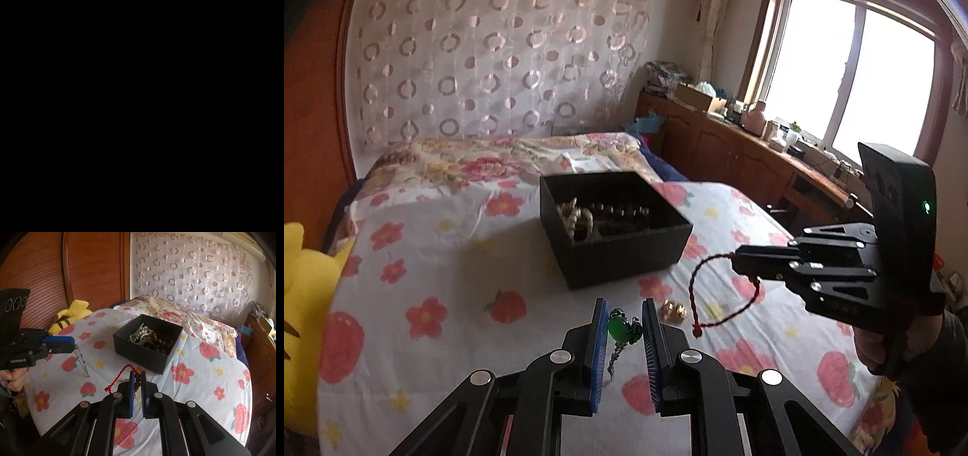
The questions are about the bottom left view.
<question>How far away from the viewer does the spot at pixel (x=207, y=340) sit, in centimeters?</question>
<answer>73.5 cm</answer>
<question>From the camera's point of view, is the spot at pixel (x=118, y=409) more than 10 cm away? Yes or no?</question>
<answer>no</answer>
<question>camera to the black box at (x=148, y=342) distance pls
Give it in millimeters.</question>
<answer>257 mm</answer>
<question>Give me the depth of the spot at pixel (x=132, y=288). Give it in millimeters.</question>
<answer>2063 mm</answer>
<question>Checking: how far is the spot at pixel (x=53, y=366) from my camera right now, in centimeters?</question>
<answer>21.6 cm</answer>
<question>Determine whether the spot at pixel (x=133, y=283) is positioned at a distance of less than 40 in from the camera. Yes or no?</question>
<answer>no</answer>
